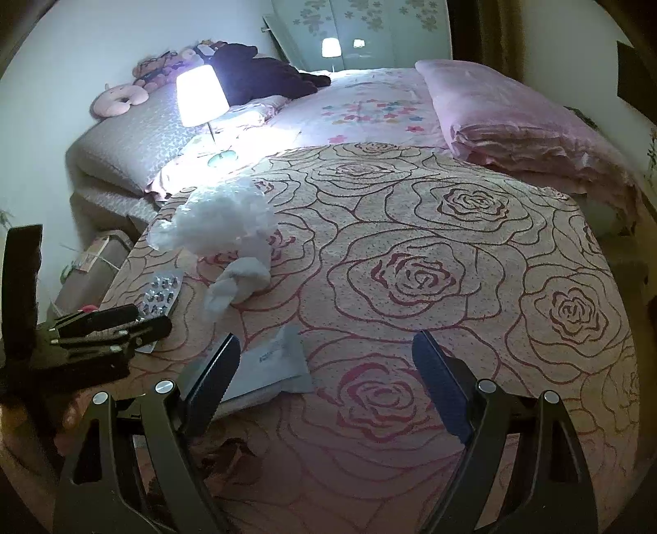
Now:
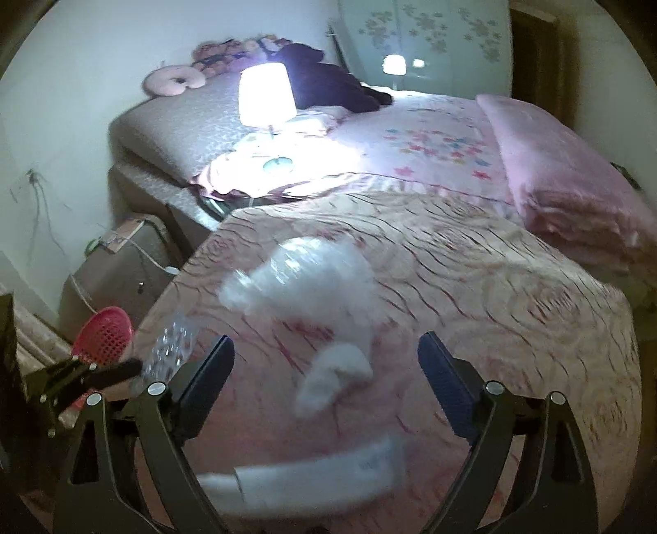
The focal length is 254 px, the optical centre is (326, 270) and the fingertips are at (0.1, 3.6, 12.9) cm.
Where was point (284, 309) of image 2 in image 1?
[195, 239]
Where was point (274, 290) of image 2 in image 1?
[183, 222]
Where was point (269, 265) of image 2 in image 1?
[181, 208]
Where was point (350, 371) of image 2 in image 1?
[246, 273]
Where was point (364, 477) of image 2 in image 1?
[262, 369]
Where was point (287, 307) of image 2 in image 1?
[197, 236]
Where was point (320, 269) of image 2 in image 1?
[217, 199]
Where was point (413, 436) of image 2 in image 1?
[316, 332]
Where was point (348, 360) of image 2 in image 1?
[245, 266]
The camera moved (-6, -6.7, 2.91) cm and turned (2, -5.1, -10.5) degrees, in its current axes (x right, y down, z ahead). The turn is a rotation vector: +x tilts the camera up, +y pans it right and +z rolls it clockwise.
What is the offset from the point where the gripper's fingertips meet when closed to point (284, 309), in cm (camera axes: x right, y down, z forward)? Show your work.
Same point in image 1: (195, 239)
Lens distortion: too large to triangulate
Depth ≈ 17.5 cm
Right of the camera = (x - centre x) · depth / focal length = (284 - 326) · 17.5 / 254 = -2.9 cm
Down from the camera = (y - centre y) · depth / focal length = (309 - 270) · 17.5 / 254 = 2.7 cm
From the fingertips = (right, down, depth) - fingertips = (-2.9, 2.7, 17.5) - (0.1, 3.6, 12.9) = (-3.0, -0.9, 4.6) cm
Would the fingertips close on that exact spot? no
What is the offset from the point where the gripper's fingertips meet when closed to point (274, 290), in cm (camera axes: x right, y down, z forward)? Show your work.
Same point in image 1: (183, 222)
Lens distortion: too large to triangulate
Depth ≈ 17.3 cm
Right of the camera = (x - centre x) · depth / focal length = (274 - 326) · 17.3 / 254 = -3.5 cm
Down from the camera = (y - centre y) · depth / focal length = (290 - 270) · 17.3 / 254 = 1.4 cm
From the fingertips = (right, down, depth) - fingertips = (-3.5, 1.4, 17.3) - (0.1, 3.6, 12.9) = (-3.6, -2.2, 4.4) cm
Would the fingertips close on that exact spot? no
